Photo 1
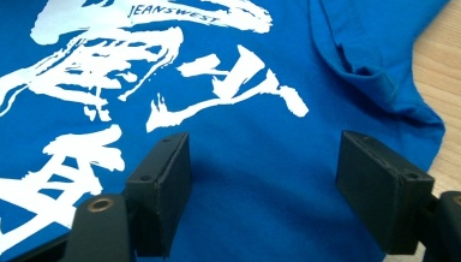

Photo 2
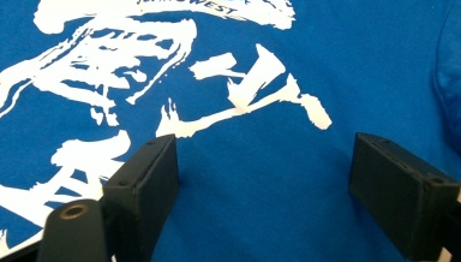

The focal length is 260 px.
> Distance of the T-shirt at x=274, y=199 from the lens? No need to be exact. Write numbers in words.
one hundred twenty-six millimetres
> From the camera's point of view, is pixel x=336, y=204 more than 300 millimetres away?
nope
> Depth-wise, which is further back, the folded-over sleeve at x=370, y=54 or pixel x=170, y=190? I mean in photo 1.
the folded-over sleeve at x=370, y=54
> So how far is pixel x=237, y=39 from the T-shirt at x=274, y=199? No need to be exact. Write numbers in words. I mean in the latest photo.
ninety-three millimetres
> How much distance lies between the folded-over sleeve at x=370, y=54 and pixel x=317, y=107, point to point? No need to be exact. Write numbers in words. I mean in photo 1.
forty-one millimetres
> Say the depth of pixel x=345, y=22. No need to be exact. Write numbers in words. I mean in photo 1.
one hundred forty millimetres
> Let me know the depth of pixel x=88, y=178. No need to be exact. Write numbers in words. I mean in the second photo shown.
one hundred twenty-two millimetres
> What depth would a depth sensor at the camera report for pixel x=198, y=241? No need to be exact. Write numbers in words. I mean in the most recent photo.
one hundred twenty-three millimetres
